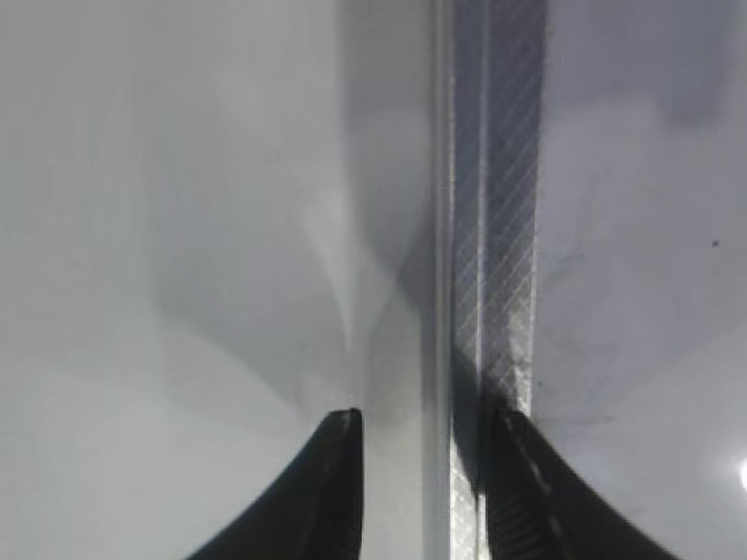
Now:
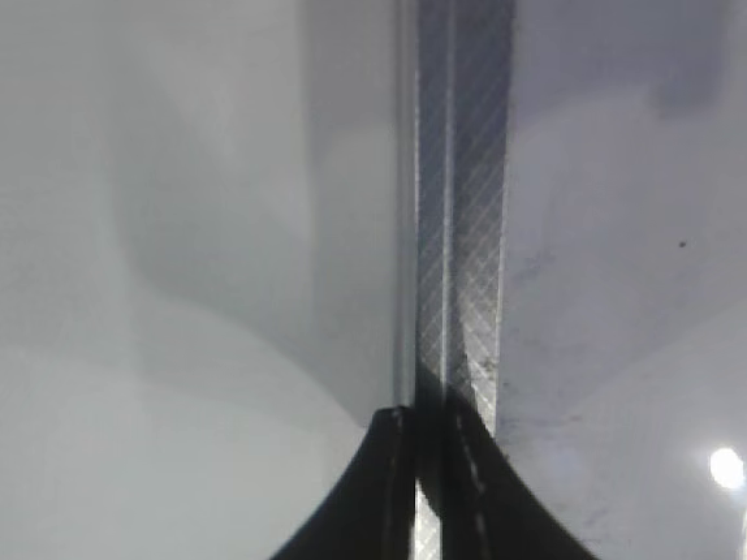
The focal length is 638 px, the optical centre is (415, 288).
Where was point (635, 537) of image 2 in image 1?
[666, 542]
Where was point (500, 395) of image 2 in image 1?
[534, 394]
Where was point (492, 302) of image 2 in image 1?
[526, 302]
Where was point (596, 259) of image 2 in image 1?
[629, 259]
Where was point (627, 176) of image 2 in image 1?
[660, 176]
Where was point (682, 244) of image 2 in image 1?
[714, 244]
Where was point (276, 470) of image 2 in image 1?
hidden
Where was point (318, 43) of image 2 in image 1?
[360, 46]
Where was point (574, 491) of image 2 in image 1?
[605, 493]
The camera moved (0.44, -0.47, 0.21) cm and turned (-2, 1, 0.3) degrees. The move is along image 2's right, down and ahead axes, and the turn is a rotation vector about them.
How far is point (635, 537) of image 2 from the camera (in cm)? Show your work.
Same point in image 1: (666, 542)
Lens distortion: small
Without the rotation = (666, 542) rotated by (2, -1, -0.3) degrees = (651, 514)
Parallax in y = 514 - 537 = -23 px
Pixels from centre = 514 - 288 = 226 px
Depth = (focal length * move down - pixels from centre * move ahead) / parallax = (638 * (-0.47) - 226 * 0.21) / (-23) = (-299.86 - 47.46) / (-23) = -347.32 / (-23) = 15.1 cm
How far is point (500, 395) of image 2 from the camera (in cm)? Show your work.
Same point in image 1: (534, 394)
Lens distortion: small
Without the rotation = (534, 394) rotated by (2, -1, -0.3) degrees = (522, 370)
Parallax in y = 370 - 395 = -25 px
Pixels from centre = 370 - 288 = 82 px
Depth = (focal length * move down - pixels from centre * move ahead) / parallax = (638 * (-0.47) - 82 * 0.21) / (-25) = (-299.86 - 17.22) / (-25) = -317.08 / (-25) = 12.7 cm
